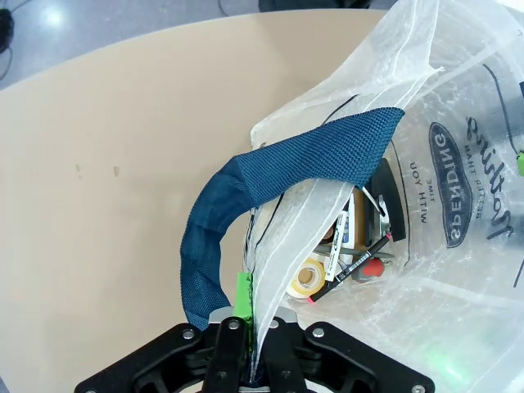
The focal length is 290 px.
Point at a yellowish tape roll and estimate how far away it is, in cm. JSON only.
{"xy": [308, 282], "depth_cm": 22.8}
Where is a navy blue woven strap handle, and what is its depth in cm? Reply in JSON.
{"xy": [345, 149], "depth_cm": 10.2}
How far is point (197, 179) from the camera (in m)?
0.380
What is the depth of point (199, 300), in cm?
16.1
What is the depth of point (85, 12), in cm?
101.0
